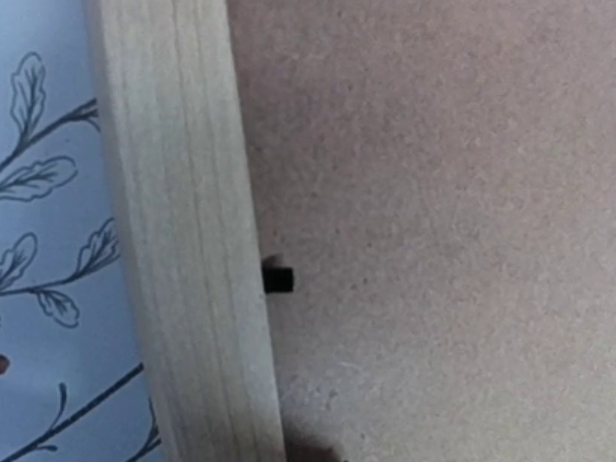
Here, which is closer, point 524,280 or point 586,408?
point 524,280

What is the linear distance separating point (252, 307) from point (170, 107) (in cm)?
3.2

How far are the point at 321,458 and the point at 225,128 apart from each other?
0.069 m

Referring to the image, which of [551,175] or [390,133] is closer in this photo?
[390,133]

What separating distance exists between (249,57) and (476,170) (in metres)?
0.053

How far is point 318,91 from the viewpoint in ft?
0.287

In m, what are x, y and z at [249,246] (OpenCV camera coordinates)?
(-0.009, 0.002, 0.075)

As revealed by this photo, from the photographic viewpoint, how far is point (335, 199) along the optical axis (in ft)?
0.300

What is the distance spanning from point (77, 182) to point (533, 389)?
0.120 m

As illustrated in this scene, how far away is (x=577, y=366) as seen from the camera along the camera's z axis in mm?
133

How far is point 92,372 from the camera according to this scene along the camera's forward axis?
8.9 cm

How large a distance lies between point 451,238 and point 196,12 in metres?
0.066

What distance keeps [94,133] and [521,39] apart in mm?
94

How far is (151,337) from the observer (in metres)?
0.074

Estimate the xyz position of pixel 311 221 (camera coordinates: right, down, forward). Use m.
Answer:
(0.001, -0.002, 0.090)

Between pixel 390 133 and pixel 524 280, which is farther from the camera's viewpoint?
pixel 524 280

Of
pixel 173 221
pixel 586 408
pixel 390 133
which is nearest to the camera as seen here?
pixel 173 221

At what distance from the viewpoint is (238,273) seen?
75mm

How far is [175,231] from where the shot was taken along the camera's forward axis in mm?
71

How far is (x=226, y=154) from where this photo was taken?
0.235 ft

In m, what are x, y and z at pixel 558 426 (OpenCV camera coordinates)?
(0.075, 0.057, 0.133)

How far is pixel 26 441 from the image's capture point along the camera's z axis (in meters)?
0.084

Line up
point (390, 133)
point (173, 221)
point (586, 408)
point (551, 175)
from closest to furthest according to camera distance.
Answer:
point (173, 221)
point (390, 133)
point (551, 175)
point (586, 408)
